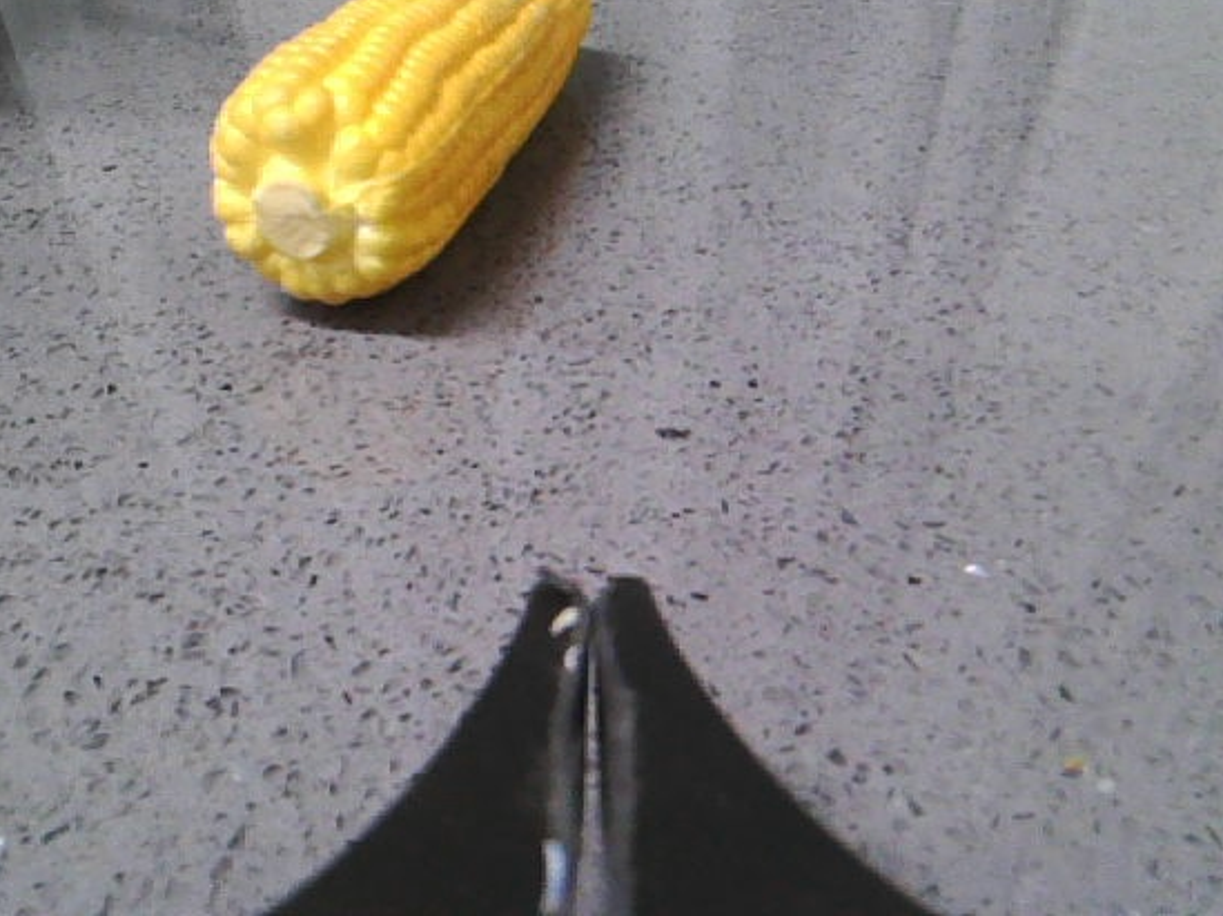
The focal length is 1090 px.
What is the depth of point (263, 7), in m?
0.37
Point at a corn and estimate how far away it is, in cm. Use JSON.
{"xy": [406, 105], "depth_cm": 20.7}
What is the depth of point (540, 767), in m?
0.07
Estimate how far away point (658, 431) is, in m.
0.20
